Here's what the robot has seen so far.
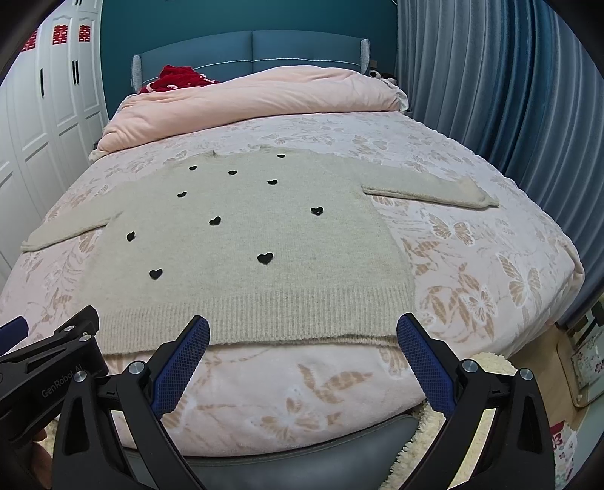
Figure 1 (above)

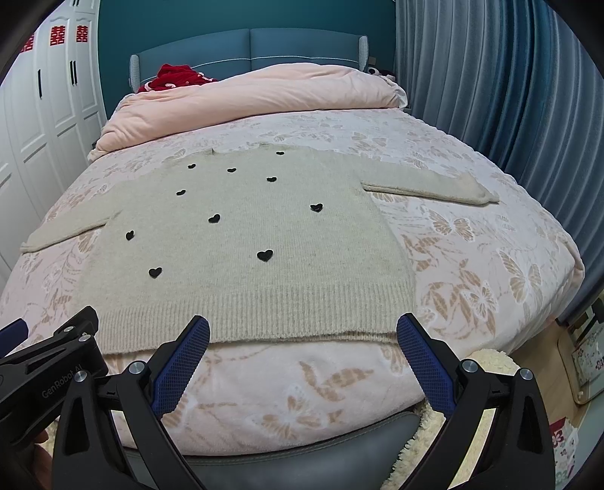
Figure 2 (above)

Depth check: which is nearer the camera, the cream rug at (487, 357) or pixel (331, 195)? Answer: Should be the cream rug at (487, 357).
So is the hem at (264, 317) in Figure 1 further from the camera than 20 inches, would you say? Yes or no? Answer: no
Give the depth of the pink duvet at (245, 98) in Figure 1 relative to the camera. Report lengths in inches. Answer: I'd estimate 33.6 inches.
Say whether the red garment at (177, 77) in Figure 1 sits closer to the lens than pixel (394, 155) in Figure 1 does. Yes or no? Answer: no
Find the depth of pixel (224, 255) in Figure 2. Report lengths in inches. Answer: Roughly 11.5 inches from the viewpoint.
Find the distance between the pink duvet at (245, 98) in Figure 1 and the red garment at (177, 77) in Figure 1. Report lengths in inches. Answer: Straight line: 23.0 inches.
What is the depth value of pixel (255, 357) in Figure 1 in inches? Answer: Depth: 8.3 inches.
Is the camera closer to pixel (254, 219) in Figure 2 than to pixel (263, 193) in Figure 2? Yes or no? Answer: yes
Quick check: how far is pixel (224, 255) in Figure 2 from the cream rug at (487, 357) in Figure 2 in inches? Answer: Around 14.1 inches, point to point.
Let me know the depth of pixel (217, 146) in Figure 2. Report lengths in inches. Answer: It's 24.6 inches away.
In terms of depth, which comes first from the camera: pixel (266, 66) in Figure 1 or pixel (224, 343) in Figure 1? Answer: Pixel (224, 343) in Figure 1 is closest.
